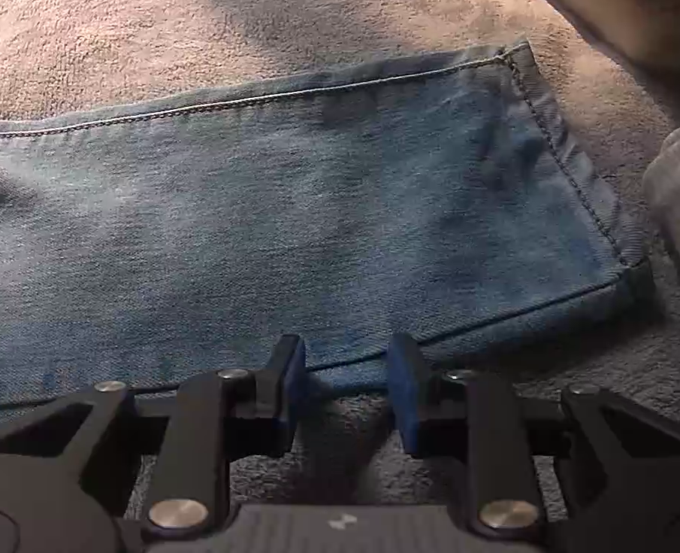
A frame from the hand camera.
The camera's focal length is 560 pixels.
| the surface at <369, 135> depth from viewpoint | 20.8 centimetres |
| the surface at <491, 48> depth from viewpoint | 22.7 centimetres |
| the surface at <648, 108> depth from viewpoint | 22.1 centimetres |
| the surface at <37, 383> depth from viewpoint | 15.1 centimetres |
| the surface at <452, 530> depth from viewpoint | 5.5 centimetres |
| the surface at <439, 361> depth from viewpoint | 15.9 centimetres |
